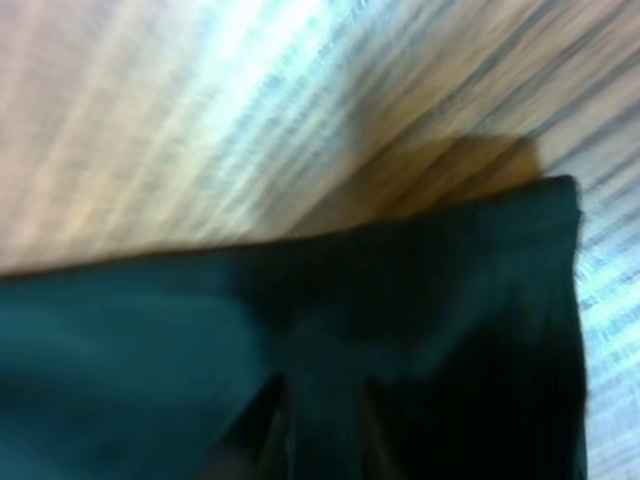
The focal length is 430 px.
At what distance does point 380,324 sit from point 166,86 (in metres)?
0.078

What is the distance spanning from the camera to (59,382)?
14.1 centimetres

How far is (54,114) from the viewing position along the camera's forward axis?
10.8 cm

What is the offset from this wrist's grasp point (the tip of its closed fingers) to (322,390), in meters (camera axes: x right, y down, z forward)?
(0.000, 0.008, 0.028)

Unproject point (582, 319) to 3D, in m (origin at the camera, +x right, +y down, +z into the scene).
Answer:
(0.063, 0.019, 0.102)

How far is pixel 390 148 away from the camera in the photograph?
9.6 cm

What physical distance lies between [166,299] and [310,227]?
0.047m

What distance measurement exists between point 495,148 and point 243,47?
5.9 cm

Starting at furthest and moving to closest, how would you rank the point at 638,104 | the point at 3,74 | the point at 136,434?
1. the point at 136,434
2. the point at 3,74
3. the point at 638,104

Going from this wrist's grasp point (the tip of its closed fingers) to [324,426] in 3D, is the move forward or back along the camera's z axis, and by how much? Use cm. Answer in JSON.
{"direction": "forward", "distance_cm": 3.2}

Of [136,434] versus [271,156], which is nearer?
[271,156]

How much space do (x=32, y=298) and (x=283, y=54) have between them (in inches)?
4.05

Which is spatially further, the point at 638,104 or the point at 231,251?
the point at 231,251

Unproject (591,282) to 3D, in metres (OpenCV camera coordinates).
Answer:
(0.063, 0.010, 0.099)

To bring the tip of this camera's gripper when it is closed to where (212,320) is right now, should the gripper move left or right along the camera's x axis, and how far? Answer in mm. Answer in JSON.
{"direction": "left", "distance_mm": 30}

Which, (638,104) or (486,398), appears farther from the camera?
(486,398)

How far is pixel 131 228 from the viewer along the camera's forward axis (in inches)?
4.56

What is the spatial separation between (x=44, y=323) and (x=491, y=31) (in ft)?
0.469

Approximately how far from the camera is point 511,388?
11.2cm

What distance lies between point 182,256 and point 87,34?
5.7 cm

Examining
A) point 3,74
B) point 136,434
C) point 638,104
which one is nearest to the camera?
point 638,104

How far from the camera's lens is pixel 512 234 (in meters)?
0.097

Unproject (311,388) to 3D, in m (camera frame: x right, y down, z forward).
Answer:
(-0.002, 0.042, 0.123)

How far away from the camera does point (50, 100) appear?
4.19 inches

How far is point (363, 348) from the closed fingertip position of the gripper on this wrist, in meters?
0.024

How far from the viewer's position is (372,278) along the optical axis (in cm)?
10.8

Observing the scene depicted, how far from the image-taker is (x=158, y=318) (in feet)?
0.406
